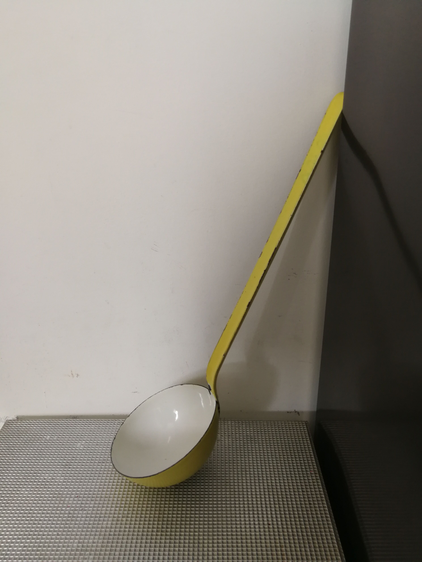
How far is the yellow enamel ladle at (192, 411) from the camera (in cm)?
35.7
